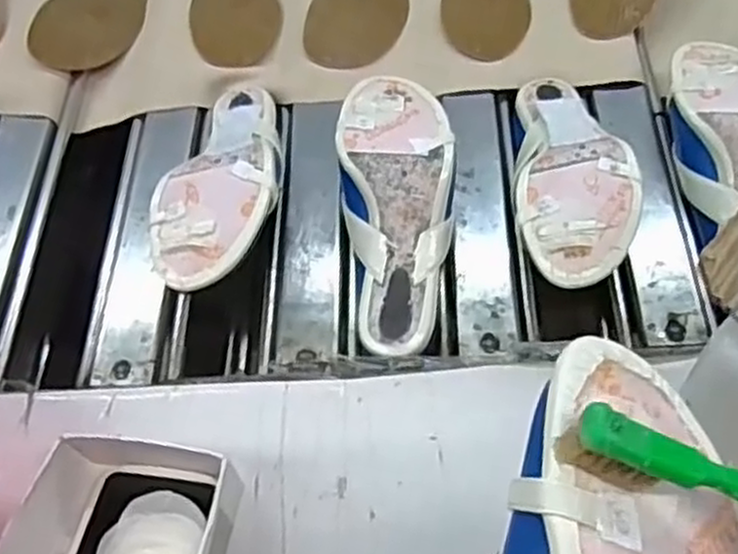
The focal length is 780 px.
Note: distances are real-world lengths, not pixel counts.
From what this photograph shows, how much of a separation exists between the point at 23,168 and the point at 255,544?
0.40 meters

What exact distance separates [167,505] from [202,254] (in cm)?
17.9

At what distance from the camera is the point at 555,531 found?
22.9 cm

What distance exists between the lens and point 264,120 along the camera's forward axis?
25.81 inches

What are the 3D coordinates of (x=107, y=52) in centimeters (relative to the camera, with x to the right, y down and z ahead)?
(-25.2, -21.8, 76.6)

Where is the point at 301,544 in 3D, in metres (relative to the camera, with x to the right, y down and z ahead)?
(-0.039, 0.157, 0.470)

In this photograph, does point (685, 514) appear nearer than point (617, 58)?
Yes

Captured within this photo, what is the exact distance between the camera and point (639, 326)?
1.834ft

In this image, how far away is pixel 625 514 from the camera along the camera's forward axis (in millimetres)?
236

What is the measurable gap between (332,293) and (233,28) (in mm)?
311

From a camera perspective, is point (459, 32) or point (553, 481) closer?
point (553, 481)

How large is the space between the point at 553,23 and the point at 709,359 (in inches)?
17.74

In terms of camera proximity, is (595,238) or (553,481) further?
(595,238)

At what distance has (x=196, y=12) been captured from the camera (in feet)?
2.50

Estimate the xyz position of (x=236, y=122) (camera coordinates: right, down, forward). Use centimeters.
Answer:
(-10.9, -12.8, 64.8)

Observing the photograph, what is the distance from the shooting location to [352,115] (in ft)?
1.98

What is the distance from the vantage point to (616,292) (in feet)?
1.88

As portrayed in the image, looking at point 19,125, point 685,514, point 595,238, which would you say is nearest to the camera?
point 685,514

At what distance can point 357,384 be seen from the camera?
1.699 ft

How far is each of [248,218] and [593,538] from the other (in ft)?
1.25

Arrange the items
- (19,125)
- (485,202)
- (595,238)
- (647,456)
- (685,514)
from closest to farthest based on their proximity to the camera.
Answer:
(647,456) < (685,514) < (595,238) < (485,202) < (19,125)

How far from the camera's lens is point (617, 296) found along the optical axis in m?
0.57
